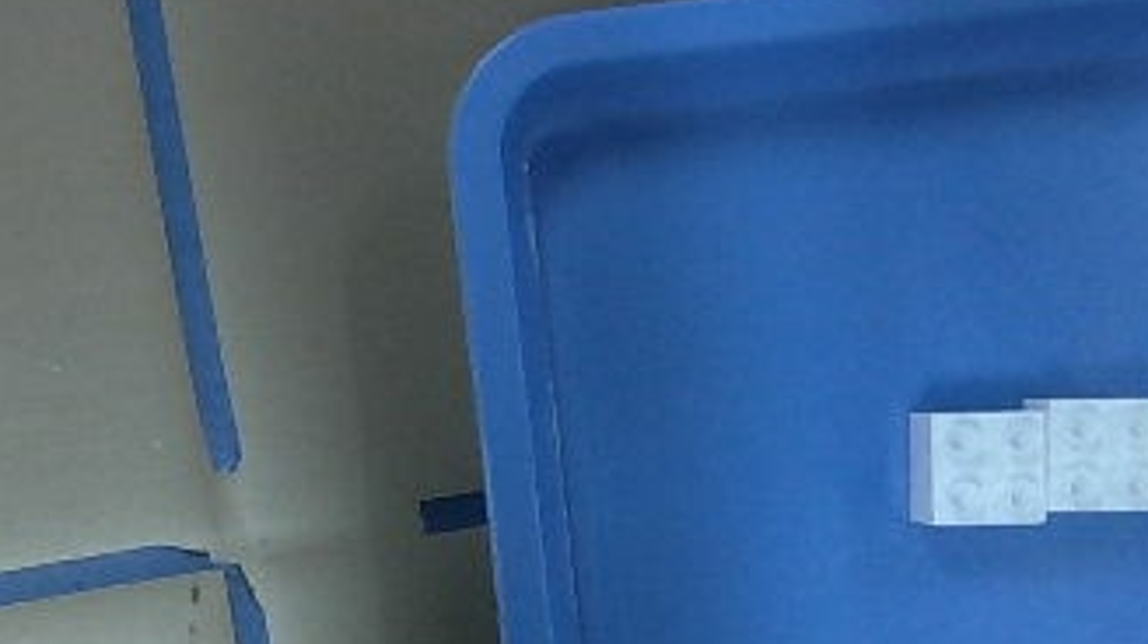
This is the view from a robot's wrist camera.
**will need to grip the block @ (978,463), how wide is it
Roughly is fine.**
Roughly 4 cm

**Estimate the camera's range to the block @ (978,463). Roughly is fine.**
Roughly 46 cm

